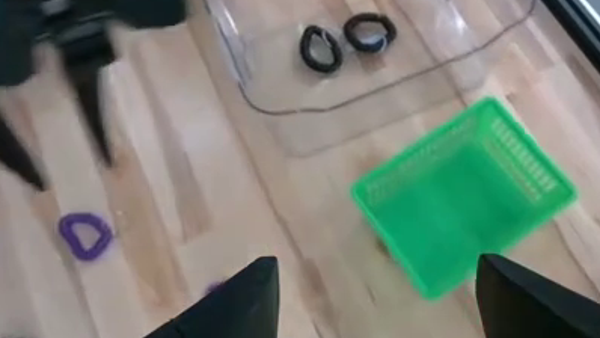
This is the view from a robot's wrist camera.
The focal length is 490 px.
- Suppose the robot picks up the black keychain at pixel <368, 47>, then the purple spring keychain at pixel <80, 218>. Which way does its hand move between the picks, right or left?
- Left.
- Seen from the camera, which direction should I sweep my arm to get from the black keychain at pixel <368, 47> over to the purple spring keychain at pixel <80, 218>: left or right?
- Left.
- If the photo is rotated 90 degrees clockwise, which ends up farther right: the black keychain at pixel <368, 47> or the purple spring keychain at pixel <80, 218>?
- The black keychain.
